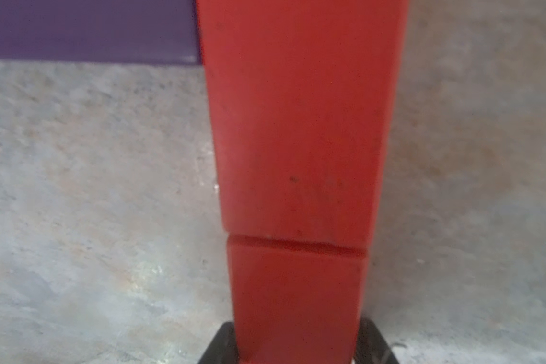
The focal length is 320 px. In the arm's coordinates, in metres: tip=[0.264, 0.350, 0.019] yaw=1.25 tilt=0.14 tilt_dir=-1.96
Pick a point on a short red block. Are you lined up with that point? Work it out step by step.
Short red block: at (294, 295)
Going straight down, the gripper lands at: (300, 332)
Gap right in the picture ≈ 0.000 m
Gap up in the picture ≈ 0.028 m
Picture right, in the arm's axes = (cos(yaw), sin(yaw)) = (cos(1.25), sin(1.25)) = (0.315, 0.949)
Picture up, in the arm's axes = (-sin(yaw), cos(yaw)) = (-0.949, 0.315)
Move = gap right × picture right + gap up × picture up = 0.000 × (0.315, 0.949) + 0.028 × (-0.949, 0.315) = (-0.027, 0.009) m
New position = tip + move = (0.264, 0.350) + (-0.027, 0.009) = (0.237, 0.359) m
Length of the move = √((-0.027)² + 0.009²) = 0.028 m
Lined up (within 0.02 m)? 0.028 ≥ 0.02, so no
